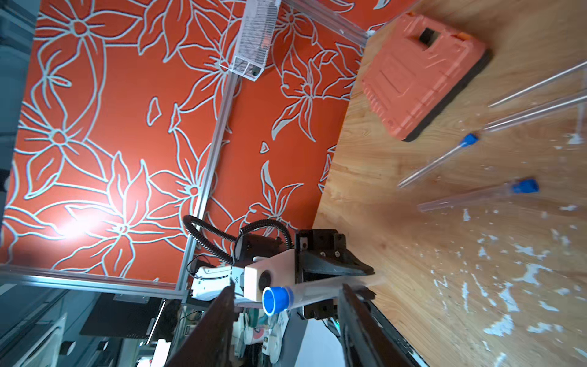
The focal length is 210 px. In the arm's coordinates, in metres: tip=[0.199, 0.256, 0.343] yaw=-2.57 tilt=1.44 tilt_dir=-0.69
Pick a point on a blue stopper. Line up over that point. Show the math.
Blue stopper: pixel (526, 186)
Where the gripper would land: right of the picture
Offset right in the picture ≈ 0.039 m, ignoring height (the point only appears left of the landing spot because of the viewpoint)
Offset up in the picture ≈ 0.147 m
Picture right, in the arm's axes = (cos(yaw), sin(yaw)) = (cos(-2.57), sin(-2.57)) = (-0.841, -0.541)
Picture up, in the arm's axes = (-sin(yaw), cos(yaw)) = (0.541, -0.841)
Move = offset right · picture right + offset up · picture up = 0.039 · (-0.841, -0.541) + 0.147 · (0.541, -0.841) = (0.047, -0.145) m
New position = tip + move = (0.199, 0.256) + (0.047, -0.145) = (0.246, 0.111) m
Distance to move = √(0.047² + (-0.145)²) = 0.152 m
Lined up to begin with (within 0.02 m)? 0.152 ≥ 0.02, so no
